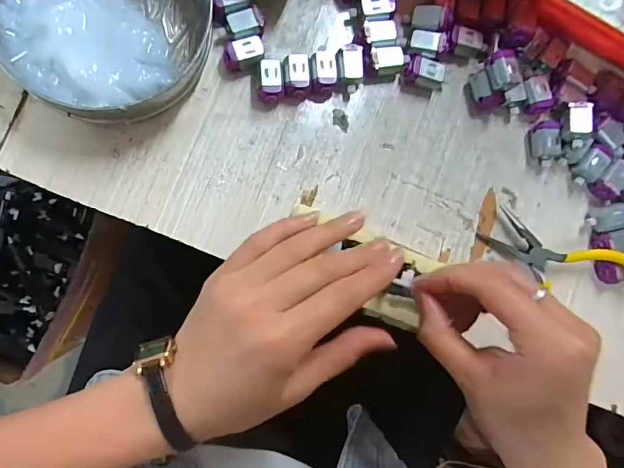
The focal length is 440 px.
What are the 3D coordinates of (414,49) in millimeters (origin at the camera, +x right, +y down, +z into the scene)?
(75, -136, 331)

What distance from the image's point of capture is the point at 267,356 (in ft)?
0.665

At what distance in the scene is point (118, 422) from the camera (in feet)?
0.731

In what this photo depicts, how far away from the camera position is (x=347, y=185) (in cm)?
32.6

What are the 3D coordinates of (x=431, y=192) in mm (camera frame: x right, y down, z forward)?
(89, -31, 338)

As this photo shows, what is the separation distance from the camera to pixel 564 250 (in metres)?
0.355

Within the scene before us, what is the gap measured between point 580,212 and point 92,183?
0.369 meters

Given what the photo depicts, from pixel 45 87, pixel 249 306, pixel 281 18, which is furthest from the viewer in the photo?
pixel 281 18

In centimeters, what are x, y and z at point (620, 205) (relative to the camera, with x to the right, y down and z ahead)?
(23.7, -2.2, 35.8)

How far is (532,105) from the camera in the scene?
350mm

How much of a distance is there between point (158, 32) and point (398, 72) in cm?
17.6

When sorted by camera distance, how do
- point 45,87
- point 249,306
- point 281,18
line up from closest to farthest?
1. point 249,306
2. point 45,87
3. point 281,18

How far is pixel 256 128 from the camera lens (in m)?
0.316

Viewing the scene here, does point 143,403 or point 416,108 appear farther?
point 416,108

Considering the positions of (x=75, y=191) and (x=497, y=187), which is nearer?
(x=75, y=191)

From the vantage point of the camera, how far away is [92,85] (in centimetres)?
27.9

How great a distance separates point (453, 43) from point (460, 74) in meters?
0.024

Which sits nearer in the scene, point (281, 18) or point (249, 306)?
point (249, 306)

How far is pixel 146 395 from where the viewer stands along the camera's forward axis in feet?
0.741

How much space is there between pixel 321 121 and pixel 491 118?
13.7 centimetres

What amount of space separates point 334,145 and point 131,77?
14.9 cm

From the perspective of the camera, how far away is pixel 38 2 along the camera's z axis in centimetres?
28.2

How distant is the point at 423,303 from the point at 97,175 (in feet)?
0.744
